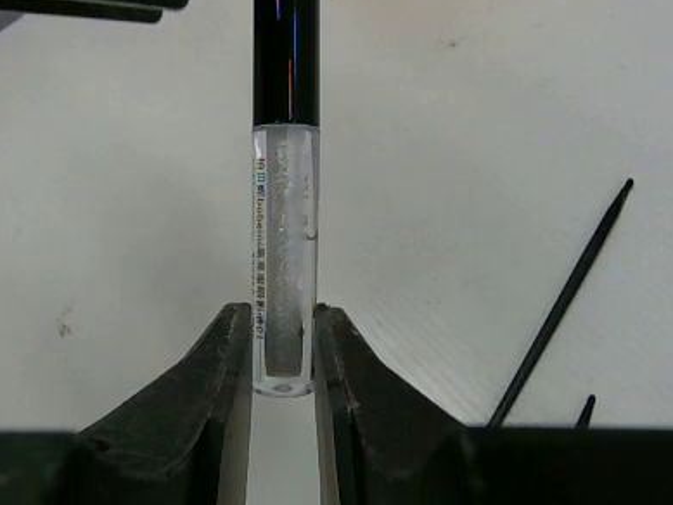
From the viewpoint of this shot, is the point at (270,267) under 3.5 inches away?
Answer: nope
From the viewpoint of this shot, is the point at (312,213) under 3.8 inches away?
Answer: nope
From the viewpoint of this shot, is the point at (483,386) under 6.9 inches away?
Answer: nope
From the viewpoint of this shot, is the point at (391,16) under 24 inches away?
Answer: yep
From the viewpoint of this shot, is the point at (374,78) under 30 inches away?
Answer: yep
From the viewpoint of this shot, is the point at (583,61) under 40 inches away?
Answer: yep
